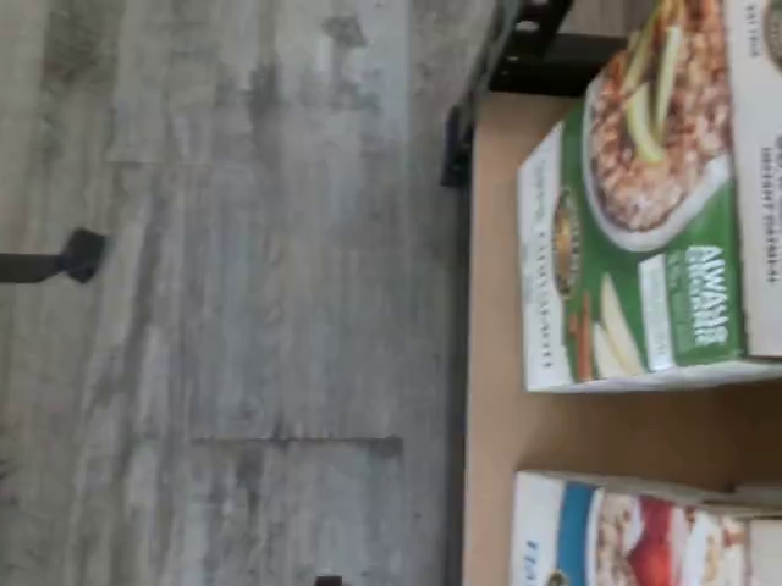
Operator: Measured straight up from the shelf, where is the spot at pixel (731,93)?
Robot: It's 204 mm up.
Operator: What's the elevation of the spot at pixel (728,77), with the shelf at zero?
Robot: It's 204 mm up.
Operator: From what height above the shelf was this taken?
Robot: The camera is at 399 mm.
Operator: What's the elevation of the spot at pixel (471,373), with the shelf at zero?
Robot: It's 0 mm up.
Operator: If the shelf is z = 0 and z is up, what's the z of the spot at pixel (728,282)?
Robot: It's 202 mm up.
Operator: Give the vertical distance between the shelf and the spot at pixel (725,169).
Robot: Its height is 203 mm.
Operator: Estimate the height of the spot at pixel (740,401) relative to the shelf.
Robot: It's 0 mm up.
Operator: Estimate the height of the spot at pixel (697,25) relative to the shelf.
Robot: Its height is 196 mm.
